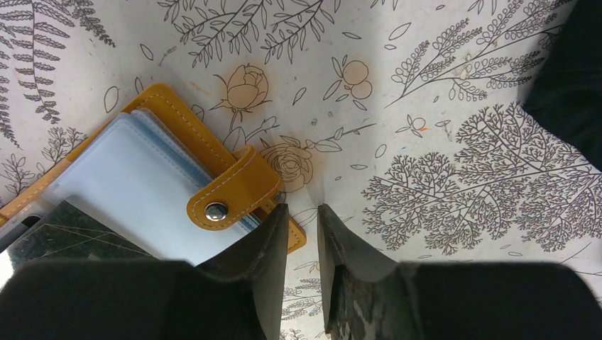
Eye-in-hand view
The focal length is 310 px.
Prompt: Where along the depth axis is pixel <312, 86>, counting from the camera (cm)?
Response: The depth is 12.5 centimeters.

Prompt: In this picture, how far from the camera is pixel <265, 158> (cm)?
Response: That's 14.0 centimeters.

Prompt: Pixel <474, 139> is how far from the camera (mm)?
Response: Maybe 139 millimeters.

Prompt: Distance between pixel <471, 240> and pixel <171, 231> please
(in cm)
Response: It comes to 15.8 centimeters.

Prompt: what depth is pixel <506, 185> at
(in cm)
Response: Approximately 15.1 centimeters.

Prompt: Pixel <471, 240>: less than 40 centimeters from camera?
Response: yes

